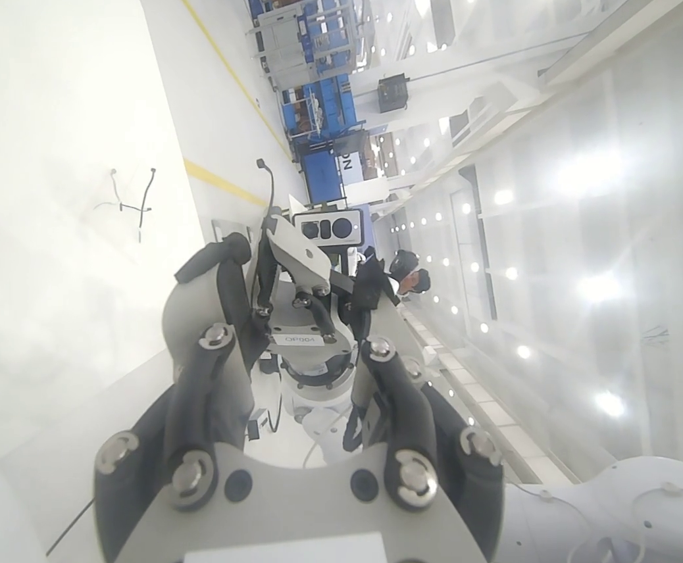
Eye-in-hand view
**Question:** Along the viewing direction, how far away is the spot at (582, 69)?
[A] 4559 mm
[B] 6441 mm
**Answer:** A

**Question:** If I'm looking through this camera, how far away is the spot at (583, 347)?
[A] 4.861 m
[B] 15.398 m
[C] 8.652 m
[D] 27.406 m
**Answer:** A

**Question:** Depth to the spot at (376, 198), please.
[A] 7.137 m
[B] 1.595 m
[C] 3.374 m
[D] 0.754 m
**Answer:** A

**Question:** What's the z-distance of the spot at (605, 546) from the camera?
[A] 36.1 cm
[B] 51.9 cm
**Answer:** A

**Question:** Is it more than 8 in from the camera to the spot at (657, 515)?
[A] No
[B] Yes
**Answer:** B

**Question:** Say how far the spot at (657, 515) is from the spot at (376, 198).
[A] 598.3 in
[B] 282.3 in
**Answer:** B

